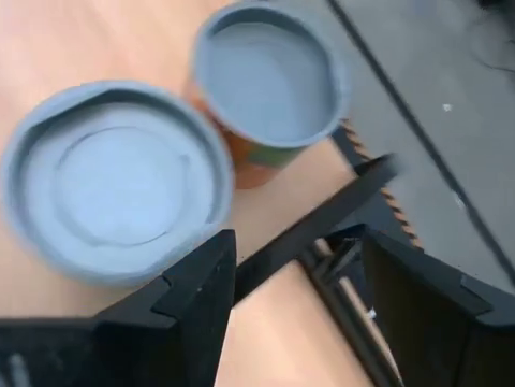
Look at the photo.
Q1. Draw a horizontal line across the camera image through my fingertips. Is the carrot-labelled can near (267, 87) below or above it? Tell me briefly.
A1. In the camera image, the carrot-labelled can near (267, 87) is above the fingertips.

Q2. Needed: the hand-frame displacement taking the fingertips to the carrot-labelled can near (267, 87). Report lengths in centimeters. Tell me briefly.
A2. 1 cm to the left, 5 cm up and 5 cm forward.

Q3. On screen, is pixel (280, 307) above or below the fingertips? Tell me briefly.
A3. Pixel (280, 307) appears below the fingertips in the picture.

